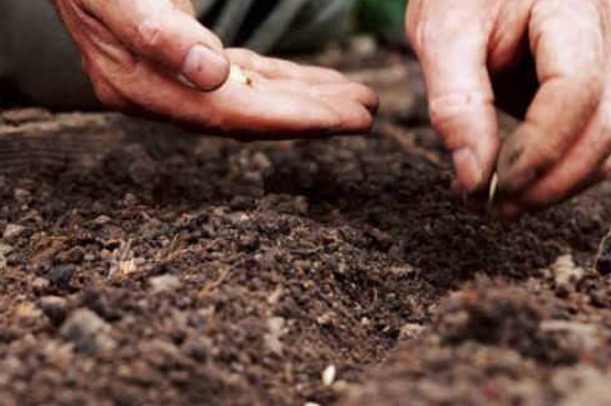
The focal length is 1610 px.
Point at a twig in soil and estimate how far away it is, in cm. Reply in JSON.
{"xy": [410, 145], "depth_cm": 92.6}
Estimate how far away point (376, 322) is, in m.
0.673
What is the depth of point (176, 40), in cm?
67.0
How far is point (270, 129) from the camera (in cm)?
71.2
